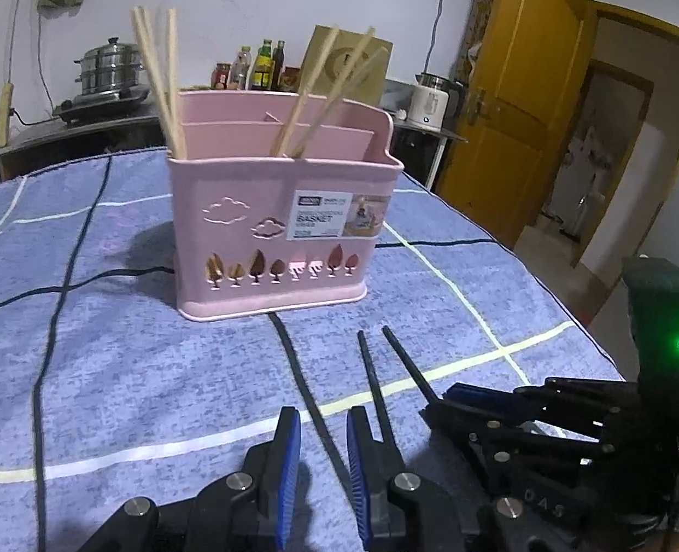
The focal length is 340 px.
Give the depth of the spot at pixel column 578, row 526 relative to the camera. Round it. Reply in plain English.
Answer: The spot at pixel column 578, row 526 appears at a camera distance of 7cm.
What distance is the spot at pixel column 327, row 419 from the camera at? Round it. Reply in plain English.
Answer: The spot at pixel column 327, row 419 has a depth from the camera of 17cm.
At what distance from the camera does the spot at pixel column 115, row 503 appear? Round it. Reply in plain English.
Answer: The camera sees the spot at pixel column 115, row 503 at a depth of 10cm.
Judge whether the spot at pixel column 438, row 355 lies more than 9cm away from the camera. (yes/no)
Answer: Yes
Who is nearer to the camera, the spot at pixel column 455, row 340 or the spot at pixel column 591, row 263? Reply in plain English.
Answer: Of the spot at pixel column 455, row 340 and the spot at pixel column 591, row 263, nearest the camera position is the spot at pixel column 455, row 340.
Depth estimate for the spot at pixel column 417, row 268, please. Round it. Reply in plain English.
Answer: The spot at pixel column 417, row 268 lies at roughly 32cm from the camera.
